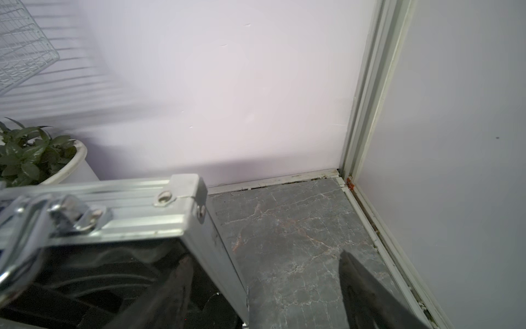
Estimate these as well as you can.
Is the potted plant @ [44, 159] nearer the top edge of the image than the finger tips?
Yes.
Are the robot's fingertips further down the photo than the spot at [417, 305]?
No.
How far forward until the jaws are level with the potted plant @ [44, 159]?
Roughly 167 millimetres.
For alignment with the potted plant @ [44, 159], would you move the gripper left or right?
Left.
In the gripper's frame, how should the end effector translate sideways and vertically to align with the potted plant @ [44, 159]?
Left: 309 millimetres and down: 26 millimetres.
